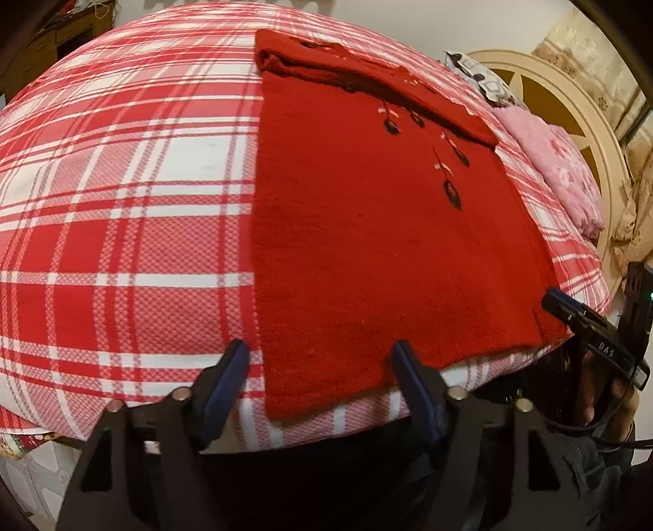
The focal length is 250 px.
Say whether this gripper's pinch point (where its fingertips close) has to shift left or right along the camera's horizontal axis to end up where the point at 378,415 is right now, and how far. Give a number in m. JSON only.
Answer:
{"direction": "right", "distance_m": 0.031}

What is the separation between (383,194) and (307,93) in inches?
4.88

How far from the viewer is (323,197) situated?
134 millimetres

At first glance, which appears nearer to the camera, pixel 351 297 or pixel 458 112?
pixel 351 297

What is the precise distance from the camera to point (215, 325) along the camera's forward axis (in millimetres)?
100

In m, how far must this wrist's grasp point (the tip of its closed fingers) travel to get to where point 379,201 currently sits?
0.092

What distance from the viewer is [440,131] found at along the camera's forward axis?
0.240 metres

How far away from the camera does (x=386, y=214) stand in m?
0.144

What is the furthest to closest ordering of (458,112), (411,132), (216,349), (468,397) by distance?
1. (458,112)
2. (411,132)
3. (216,349)
4. (468,397)

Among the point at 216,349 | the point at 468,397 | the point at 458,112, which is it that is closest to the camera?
the point at 468,397

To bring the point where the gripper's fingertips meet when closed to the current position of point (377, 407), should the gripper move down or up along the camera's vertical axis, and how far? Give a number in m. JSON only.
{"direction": "down", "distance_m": 0.031}

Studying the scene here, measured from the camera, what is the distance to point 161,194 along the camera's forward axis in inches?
4.32

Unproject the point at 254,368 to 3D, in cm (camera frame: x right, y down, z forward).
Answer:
(-2.7, 3.8, 9.9)

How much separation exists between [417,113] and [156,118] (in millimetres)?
279

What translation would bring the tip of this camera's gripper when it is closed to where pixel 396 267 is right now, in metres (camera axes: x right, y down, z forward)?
(0.042, -0.041, 0.002)

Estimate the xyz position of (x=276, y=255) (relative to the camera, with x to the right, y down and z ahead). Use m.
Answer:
(-0.020, -0.011, 0.115)

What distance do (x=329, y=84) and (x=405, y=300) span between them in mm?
226

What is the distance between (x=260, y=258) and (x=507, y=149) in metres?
0.631

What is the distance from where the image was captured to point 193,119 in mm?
135

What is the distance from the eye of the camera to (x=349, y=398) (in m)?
0.109

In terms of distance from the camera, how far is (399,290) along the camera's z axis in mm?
128

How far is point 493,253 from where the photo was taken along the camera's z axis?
6.89 inches

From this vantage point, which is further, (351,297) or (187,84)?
(187,84)

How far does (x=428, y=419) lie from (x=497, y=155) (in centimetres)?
40.9

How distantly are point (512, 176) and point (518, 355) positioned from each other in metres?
0.321

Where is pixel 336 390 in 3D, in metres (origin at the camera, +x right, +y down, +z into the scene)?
(0.008, 0.050, 0.104)

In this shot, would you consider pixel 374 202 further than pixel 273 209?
Yes
